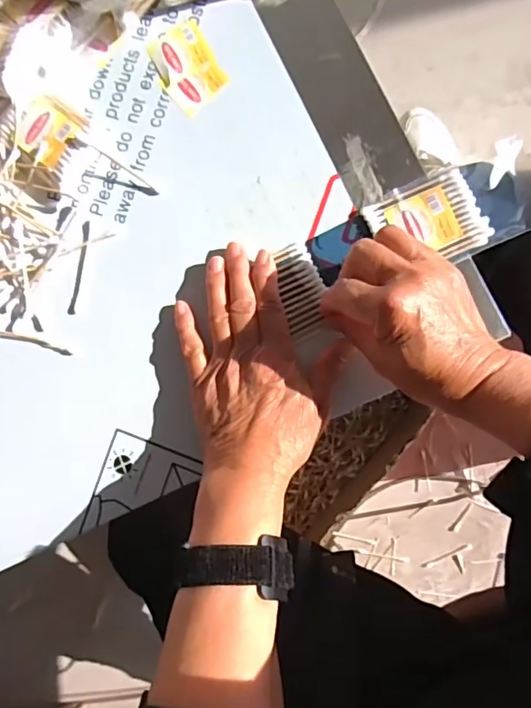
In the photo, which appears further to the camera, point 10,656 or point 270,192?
point 10,656

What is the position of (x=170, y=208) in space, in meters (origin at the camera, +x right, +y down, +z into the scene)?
(-0.073, -0.111, 0.401)

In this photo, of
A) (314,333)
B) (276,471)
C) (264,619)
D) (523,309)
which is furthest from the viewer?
(523,309)

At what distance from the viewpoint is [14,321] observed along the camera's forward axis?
40.5 cm

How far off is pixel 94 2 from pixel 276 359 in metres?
0.29

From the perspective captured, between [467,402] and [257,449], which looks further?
[257,449]

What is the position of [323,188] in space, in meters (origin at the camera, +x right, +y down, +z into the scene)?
(0.043, -0.123, 0.391)

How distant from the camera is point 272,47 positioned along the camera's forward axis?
0.40 m

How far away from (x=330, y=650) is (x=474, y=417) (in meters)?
0.17

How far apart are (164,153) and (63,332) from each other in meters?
0.16

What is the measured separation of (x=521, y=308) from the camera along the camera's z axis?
42.4 centimetres

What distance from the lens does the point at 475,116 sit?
83.5cm

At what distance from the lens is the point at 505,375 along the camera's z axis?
0.30 metres

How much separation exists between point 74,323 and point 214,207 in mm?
139

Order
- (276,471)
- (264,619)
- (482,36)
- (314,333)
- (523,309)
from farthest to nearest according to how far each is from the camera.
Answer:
(482,36) > (523,309) > (314,333) > (276,471) > (264,619)

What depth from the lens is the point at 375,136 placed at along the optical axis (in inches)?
15.26

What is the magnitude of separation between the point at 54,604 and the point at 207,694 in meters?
0.72

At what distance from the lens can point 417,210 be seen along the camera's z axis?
1.231ft

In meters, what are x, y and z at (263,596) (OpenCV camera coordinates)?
(-0.001, 0.135, 0.293)

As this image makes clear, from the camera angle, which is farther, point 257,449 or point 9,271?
point 9,271

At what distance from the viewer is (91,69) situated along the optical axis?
41.2 cm

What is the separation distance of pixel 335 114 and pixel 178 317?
192mm

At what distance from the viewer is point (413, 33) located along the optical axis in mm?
853
